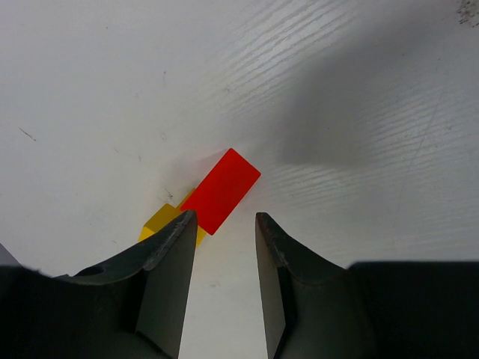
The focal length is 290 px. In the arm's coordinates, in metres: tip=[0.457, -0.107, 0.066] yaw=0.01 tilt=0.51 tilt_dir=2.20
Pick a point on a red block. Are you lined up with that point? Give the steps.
Red block: at (221, 191)
Going straight down, the gripper lands at: (237, 200)
Offset right in the picture ≈ -0.009 m
Offset up in the picture ≈ 0.004 m
Picture right, in the arm's axes = (cos(yaw), sin(yaw)) = (cos(0.01), sin(0.01)) = (1.000, 0.010)
Picture up, in the arm's axes = (-sin(yaw), cos(yaw)) = (-0.010, 1.000)
Move = offset right × picture right + offset up × picture up = -0.009 × (1.000, 0.010) + 0.004 × (-0.010, 1.000) = (-0.009, 0.004) m
Target = tip + move = (0.457, -0.107) + (-0.009, 0.004) = (0.448, -0.103) m
Distance to move = √((-0.009)² + 0.004²) = 0.010 m
Lined up (within 0.02 m)? 0.010 < 0.02, so yes
